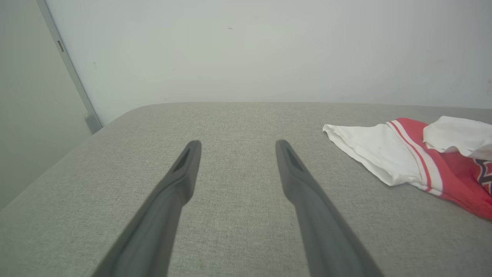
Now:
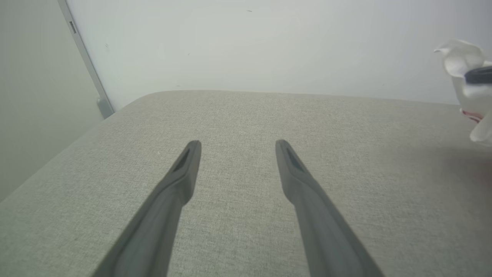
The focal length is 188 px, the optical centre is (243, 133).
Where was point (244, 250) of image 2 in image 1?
[225, 239]
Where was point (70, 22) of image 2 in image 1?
[58, 41]
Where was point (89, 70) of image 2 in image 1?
[77, 87]
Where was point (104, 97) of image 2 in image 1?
[92, 113]
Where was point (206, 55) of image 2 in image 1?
[191, 69]
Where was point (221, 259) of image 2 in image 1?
[204, 248]
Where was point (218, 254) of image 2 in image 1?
[202, 244]
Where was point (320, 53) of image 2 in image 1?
[297, 64]
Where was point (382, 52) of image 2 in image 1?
[352, 61]
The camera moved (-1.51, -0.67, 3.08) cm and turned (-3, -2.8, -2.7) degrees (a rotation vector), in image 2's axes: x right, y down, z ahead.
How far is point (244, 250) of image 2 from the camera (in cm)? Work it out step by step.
In image 1: (225, 239)
Lens distortion: small
With the camera's turn undone = (225, 239) rotated by (3, 2.8, 2.7) degrees = (230, 225)
Disparity in y = 225 - 250 = -25 px
Pixels from centre = 225 - 133 = 92 px
Depth = (focal length · move down - pixels from centre · move ahead) / disparity = (188 · (-0.67) - 92 · 3.08) / (-25) = (-125.96 - 283.36) / (-25) = -409.32 / (-25) = 16.4 cm
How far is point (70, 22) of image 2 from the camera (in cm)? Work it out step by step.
In image 1: (58, 41)
Lens distortion: too large to triangulate
Depth ≈ 59.7 cm
